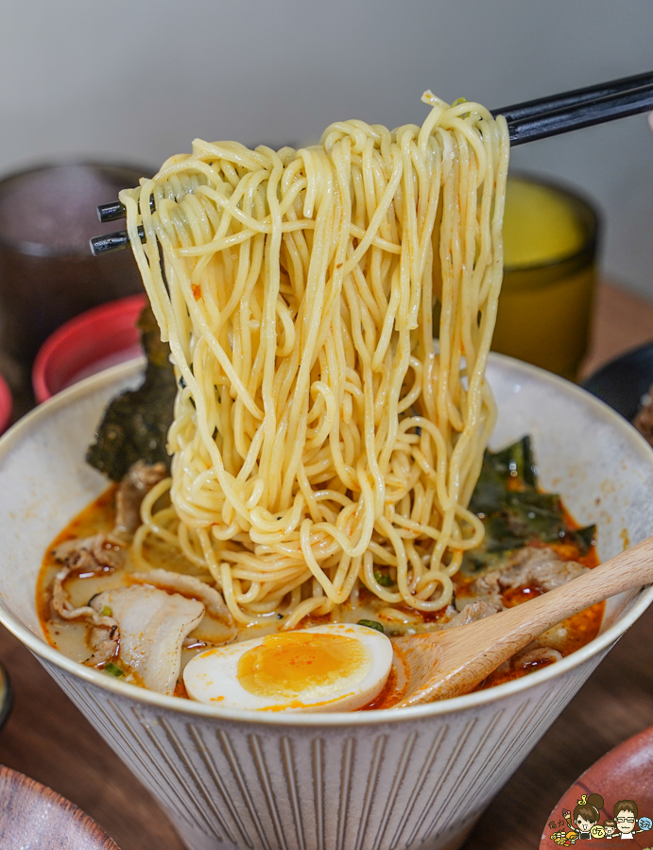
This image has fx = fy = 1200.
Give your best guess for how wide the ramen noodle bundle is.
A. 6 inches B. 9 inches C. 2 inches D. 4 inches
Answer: D. 4 inches
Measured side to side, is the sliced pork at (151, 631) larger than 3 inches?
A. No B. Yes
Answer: A. No
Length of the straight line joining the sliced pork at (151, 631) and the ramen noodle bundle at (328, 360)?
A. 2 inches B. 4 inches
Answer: B. 4 inches
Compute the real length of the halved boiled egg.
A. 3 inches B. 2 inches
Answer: B. 2 inches
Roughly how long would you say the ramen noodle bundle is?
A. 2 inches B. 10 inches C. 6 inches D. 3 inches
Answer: C. 6 inches
